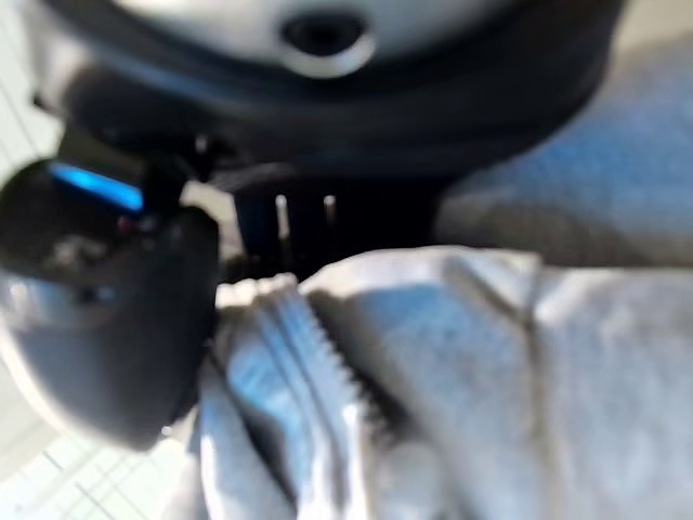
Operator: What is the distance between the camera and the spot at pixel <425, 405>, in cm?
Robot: 7.4
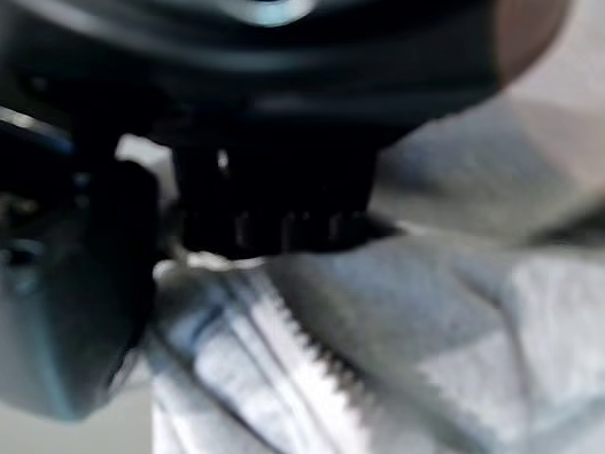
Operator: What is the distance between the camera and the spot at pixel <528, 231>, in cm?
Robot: 14.2
